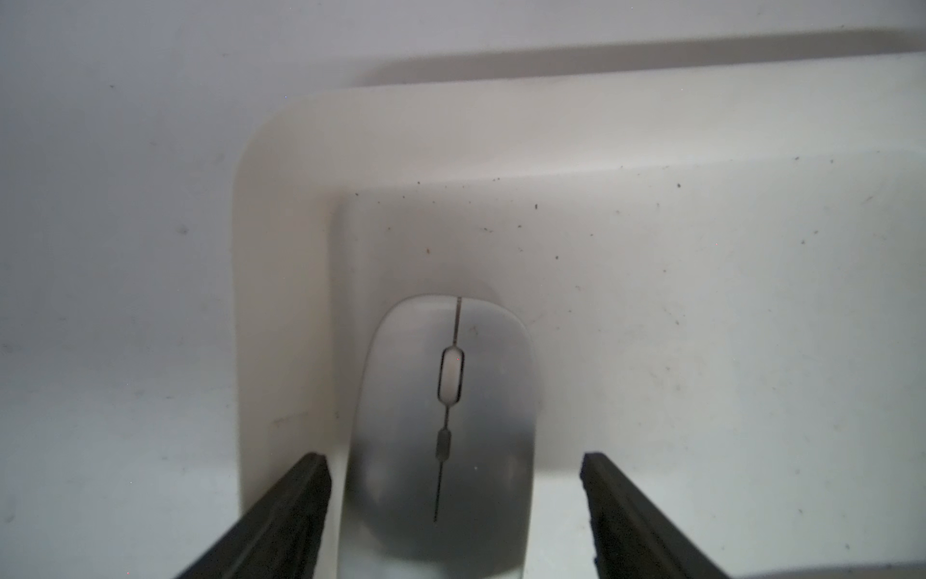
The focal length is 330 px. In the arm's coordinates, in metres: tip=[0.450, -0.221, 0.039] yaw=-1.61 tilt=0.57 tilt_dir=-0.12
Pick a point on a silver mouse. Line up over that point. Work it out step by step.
Silver mouse: pixel (441, 427)
Where the gripper would land: (457, 463)
Error right in the picture ≈ -0.005 m
Error up in the picture ≈ 0.010 m
Picture right, in the arm's axes = (cos(yaw), sin(yaw)) = (cos(-1.61), sin(-1.61)) = (-0.039, -0.999)
Picture up, in the arm's axes = (-sin(yaw), cos(yaw)) = (0.999, -0.039)
Move = error right × picture right + error up × picture up = -0.005 × (-0.039, -0.999) + 0.010 × (0.999, -0.039) = (0.010, 0.005) m
Goal = tip + move = (0.450, -0.221) + (0.010, 0.005) = (0.460, -0.216) m
Distance to move = √(0.010² + 0.005²) = 0.011 m
Lined up before moving (within 0.02 m)? 0.011 < 0.02, so yes
